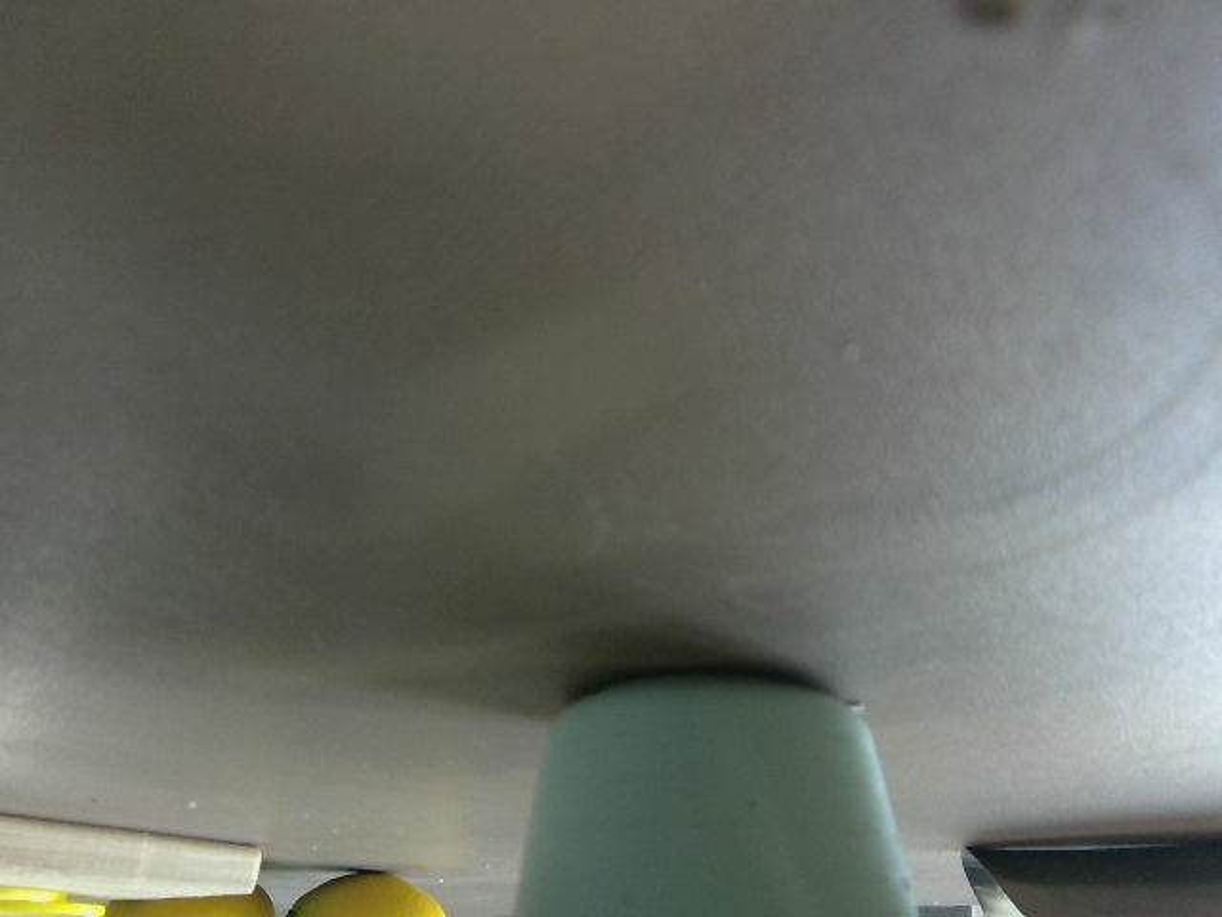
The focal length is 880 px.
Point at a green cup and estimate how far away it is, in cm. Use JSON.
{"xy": [701, 793], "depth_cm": 12.3}
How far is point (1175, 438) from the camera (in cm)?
7.9
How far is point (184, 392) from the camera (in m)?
0.073
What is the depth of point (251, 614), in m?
0.119
